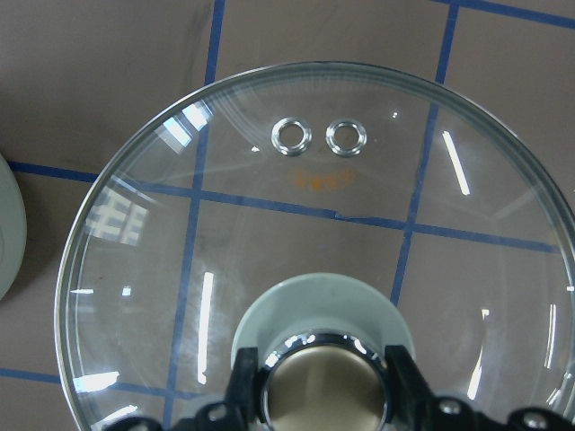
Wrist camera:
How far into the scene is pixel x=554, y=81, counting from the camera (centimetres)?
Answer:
43.6
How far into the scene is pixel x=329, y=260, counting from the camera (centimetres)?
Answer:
44.3
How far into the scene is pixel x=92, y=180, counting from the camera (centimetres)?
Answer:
44.0
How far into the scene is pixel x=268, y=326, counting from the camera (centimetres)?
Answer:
15.3
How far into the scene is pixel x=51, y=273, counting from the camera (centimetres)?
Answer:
45.4
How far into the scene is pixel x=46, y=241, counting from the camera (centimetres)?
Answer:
44.8
